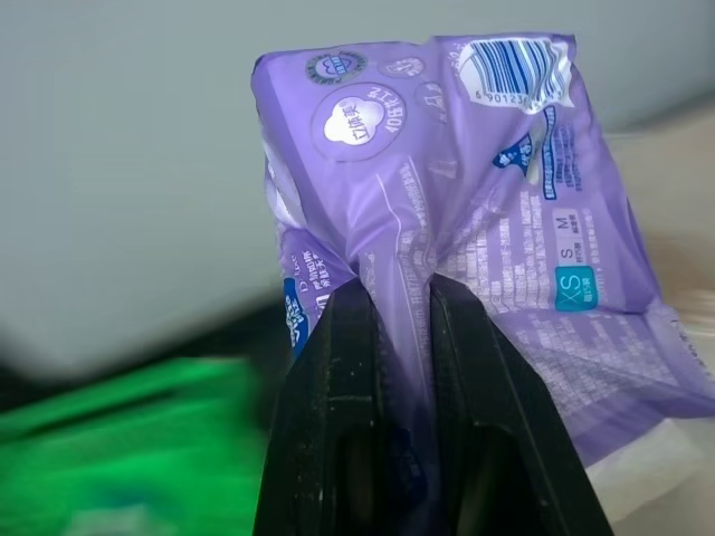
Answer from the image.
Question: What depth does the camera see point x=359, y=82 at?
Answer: 11 cm.

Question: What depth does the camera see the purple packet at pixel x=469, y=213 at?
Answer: 11 cm.

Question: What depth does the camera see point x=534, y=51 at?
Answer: 13 cm.

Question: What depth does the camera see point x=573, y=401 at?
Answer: 10 cm.

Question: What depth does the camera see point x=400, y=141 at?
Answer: 10 cm.

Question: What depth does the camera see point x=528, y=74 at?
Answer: 13 cm.

